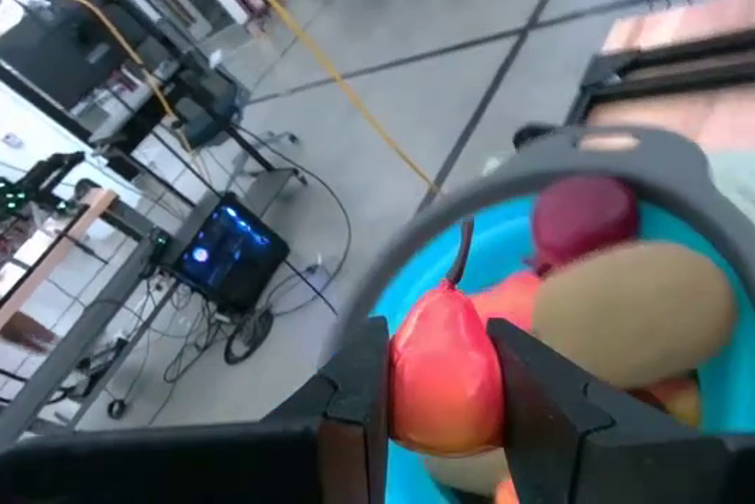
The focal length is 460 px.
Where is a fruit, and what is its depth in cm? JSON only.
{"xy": [446, 405], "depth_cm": 8.6}
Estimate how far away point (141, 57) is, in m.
2.336
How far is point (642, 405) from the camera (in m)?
0.065
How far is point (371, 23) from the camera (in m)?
4.143
